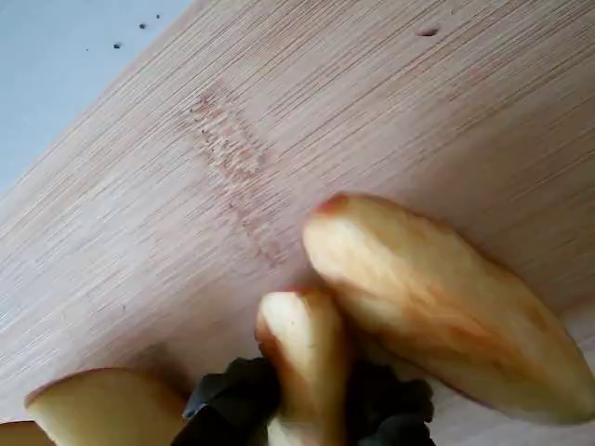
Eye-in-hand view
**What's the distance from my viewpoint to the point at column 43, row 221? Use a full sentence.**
Relative to the camera, the point at column 43, row 221 sits at a depth of 13.1cm.

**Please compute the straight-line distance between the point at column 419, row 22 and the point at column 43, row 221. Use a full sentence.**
From the point at column 419, row 22 to the point at column 43, row 221 it is 15.2cm.

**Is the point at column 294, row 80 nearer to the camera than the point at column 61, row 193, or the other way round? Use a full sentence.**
In the depth comparison of the point at column 61, row 193 and the point at column 294, row 80, the closer one is the point at column 294, row 80.

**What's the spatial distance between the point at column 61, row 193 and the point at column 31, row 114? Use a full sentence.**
The estimated distance from the point at column 31, row 114 to the point at column 61, row 193 is 3.1cm.

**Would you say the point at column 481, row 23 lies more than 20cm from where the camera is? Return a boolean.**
false

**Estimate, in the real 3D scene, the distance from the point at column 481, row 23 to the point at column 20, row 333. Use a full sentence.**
The direct distance between the point at column 481, row 23 and the point at column 20, row 333 works out to 21.0cm.

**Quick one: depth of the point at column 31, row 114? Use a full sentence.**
From the lens, the point at column 31, row 114 is about 12.3cm away.

